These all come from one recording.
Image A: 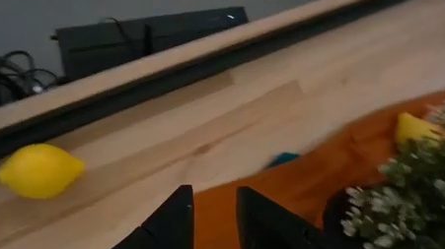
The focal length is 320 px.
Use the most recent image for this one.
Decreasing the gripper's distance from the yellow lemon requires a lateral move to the left.
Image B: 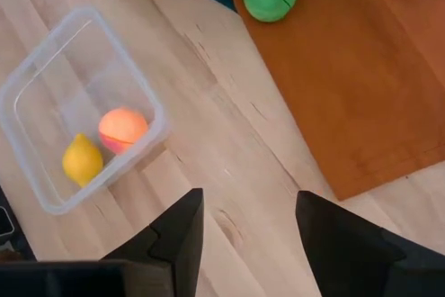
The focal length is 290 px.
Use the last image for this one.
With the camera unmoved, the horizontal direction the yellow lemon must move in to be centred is right.
